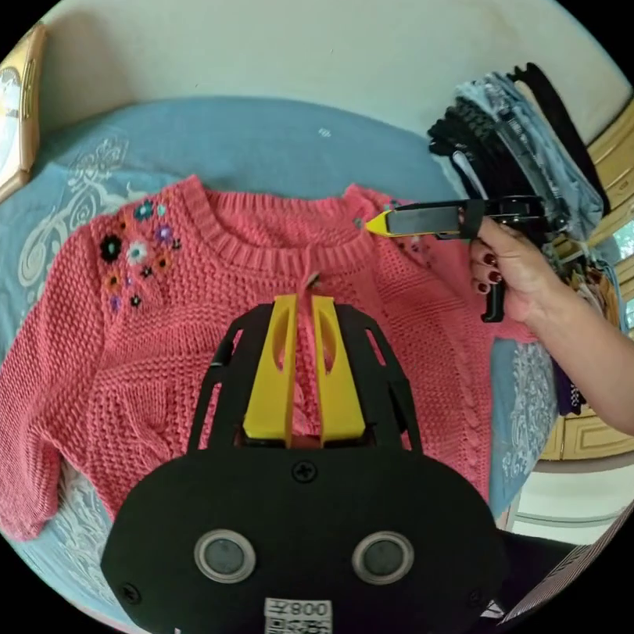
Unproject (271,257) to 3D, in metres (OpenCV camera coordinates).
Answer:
(-0.038, -0.050, 0.178)

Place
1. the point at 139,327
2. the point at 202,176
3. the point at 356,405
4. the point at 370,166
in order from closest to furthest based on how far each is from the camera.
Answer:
the point at 356,405
the point at 139,327
the point at 202,176
the point at 370,166

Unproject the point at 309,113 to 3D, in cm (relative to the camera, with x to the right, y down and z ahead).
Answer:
(-0.8, -34.5, 27.8)

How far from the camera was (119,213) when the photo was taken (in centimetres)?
13.1

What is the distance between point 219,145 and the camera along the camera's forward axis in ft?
0.68

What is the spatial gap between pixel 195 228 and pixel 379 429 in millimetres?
196

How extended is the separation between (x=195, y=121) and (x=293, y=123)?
148 millimetres

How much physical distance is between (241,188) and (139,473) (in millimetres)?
278

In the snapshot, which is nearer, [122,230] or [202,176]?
[122,230]

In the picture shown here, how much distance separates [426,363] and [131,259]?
0.29 meters

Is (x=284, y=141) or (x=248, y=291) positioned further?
(x=284, y=141)

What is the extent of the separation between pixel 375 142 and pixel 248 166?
0.831 ft

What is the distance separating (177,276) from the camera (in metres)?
0.15

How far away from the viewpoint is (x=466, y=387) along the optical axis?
0.23m

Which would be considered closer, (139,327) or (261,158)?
(139,327)

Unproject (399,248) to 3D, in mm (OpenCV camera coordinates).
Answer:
(95, -78, 237)

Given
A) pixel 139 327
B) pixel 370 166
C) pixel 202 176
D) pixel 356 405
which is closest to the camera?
pixel 356 405

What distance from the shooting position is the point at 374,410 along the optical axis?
0.07 metres

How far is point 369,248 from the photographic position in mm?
222

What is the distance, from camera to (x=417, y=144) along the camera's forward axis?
0.38 meters

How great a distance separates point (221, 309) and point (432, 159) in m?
0.53

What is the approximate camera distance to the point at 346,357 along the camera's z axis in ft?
0.29

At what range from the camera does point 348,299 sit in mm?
199
